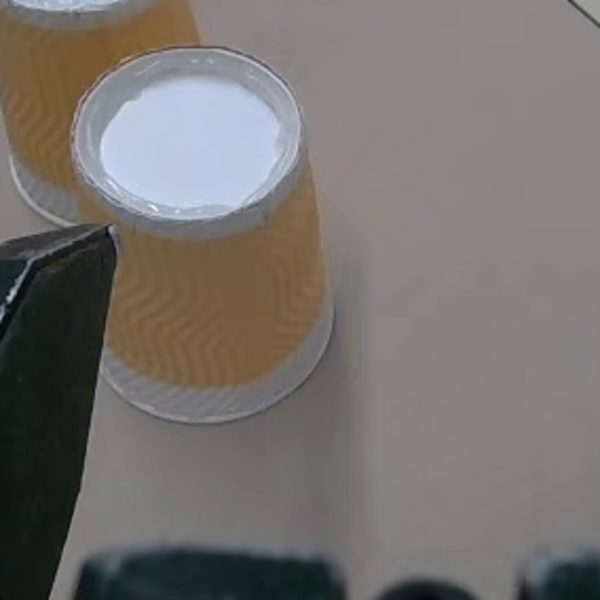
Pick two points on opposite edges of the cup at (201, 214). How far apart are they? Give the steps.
True size ≈ 10.2 cm
Opposite edges: (181, 50), (226, 419)
Size in pixels = √((226 - 181)² + (419 - 50)²) = 372 px
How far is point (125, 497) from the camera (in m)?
0.22
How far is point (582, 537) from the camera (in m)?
0.22
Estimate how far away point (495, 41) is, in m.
0.34
